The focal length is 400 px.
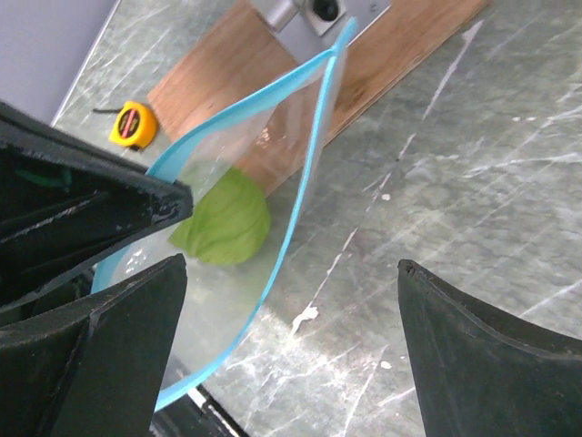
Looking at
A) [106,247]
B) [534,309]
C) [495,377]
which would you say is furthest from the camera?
[534,309]

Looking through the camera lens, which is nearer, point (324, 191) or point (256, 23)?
point (324, 191)

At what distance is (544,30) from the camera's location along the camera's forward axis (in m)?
0.313

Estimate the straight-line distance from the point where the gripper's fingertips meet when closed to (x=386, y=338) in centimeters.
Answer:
21.2

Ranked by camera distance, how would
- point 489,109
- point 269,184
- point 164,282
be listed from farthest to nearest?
1. point 269,184
2. point 489,109
3. point 164,282

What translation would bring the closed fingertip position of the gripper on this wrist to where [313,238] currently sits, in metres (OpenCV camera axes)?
(0.022, 0.001, 0.225)

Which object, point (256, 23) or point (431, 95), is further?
point (256, 23)

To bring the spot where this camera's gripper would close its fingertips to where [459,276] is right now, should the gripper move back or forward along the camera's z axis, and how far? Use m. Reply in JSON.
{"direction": "forward", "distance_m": 0.160}

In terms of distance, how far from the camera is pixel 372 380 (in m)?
0.326

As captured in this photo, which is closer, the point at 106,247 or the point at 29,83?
the point at 106,247

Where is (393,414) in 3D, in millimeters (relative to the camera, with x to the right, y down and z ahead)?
(82, 157, 314)

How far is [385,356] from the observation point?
0.325 meters

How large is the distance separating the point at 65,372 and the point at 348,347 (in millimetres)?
290

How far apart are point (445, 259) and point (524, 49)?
0.610 feet

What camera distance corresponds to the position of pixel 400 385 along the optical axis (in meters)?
0.315

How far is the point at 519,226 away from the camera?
11.67 inches

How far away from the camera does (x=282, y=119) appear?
40.2cm

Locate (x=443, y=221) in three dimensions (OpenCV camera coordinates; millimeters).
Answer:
(127, 3, 323)

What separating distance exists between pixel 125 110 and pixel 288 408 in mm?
400

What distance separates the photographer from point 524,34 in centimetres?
32.0

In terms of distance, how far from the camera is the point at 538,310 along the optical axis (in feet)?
0.921

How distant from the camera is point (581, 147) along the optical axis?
286 mm

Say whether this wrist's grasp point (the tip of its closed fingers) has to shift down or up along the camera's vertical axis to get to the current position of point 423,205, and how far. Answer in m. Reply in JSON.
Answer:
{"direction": "up", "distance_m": 0.029}

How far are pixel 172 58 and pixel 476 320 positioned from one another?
52.4 centimetres

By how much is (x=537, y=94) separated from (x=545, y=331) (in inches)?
11.64

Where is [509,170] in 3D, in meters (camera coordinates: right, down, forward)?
(0.174, -0.038, 0.306)

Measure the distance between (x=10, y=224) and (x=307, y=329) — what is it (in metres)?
0.267
